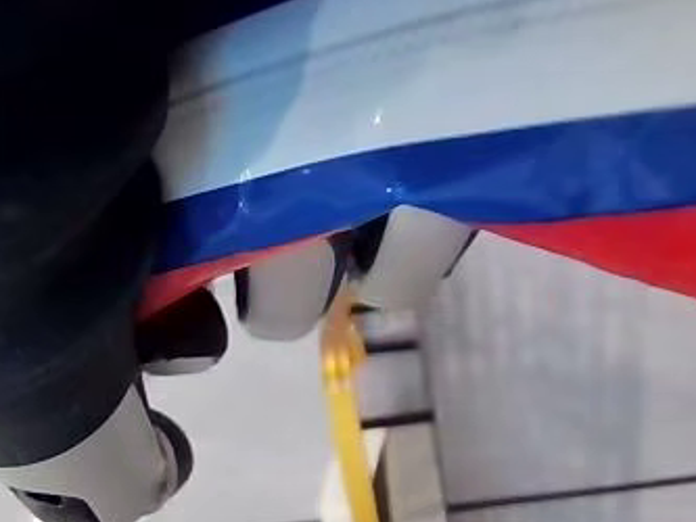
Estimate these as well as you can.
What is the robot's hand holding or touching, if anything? A shiny white, blue and red plastic-like item
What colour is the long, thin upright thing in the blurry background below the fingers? Yellow
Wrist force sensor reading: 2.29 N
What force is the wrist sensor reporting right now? 2.29 N
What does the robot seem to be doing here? It seems to be handling a glossy, flexible package or sheet.
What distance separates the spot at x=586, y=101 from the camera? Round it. 6 cm
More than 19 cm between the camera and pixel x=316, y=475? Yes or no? Yes
